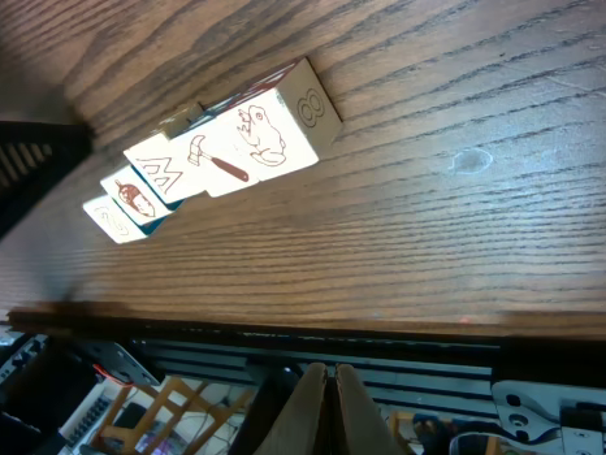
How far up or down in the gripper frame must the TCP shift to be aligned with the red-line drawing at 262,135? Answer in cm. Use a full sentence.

According to the wrist camera, the red-line drawing at 262,135 sits relative to the claw's center line at 3.9 cm up.

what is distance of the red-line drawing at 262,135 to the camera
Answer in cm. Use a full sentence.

Looking through the camera, the red-line drawing at 262,135 is about 15.3 cm away.

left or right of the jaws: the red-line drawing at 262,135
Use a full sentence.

Horizontally, the red-line drawing at 262,135 is offset from the gripper to the left.

